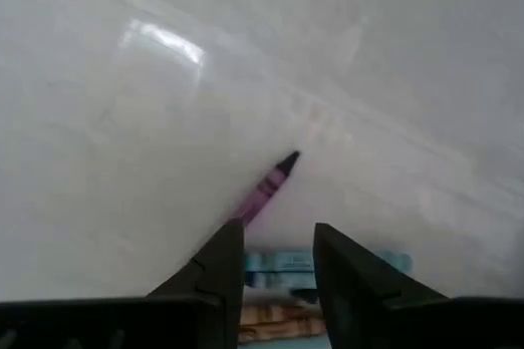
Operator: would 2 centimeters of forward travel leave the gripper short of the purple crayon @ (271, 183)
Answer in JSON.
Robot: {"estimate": true}
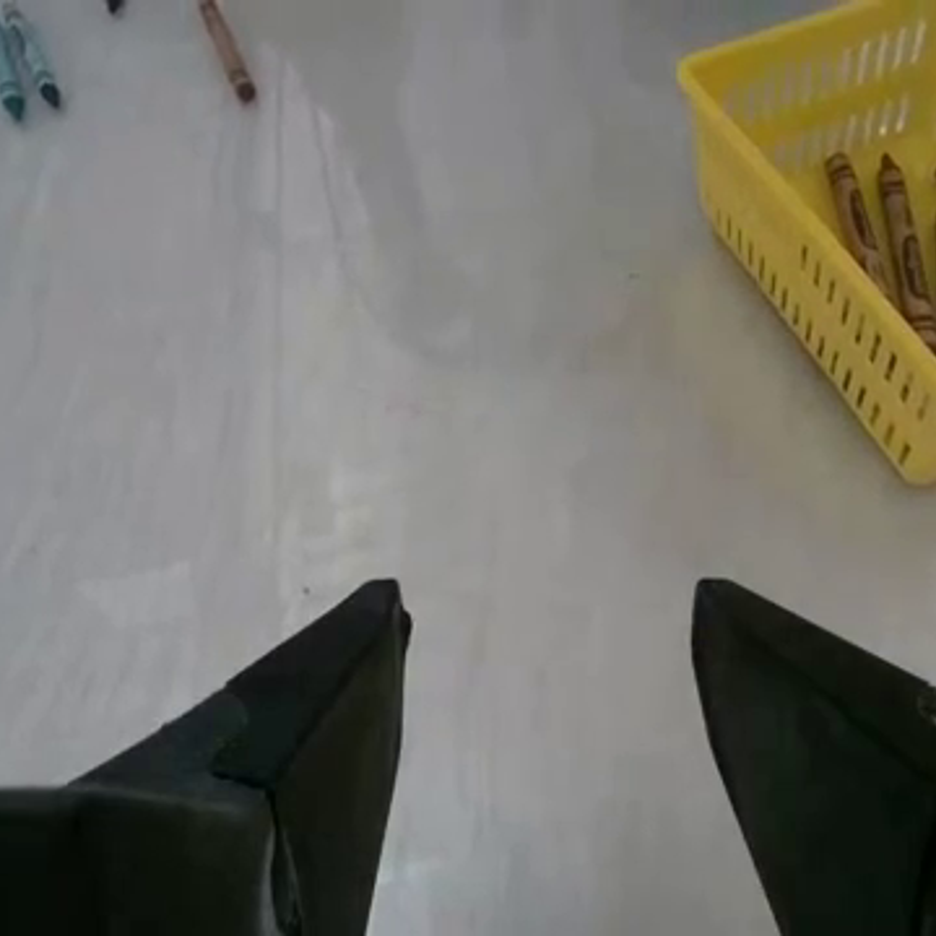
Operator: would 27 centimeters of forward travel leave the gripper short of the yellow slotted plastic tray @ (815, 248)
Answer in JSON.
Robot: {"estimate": false}
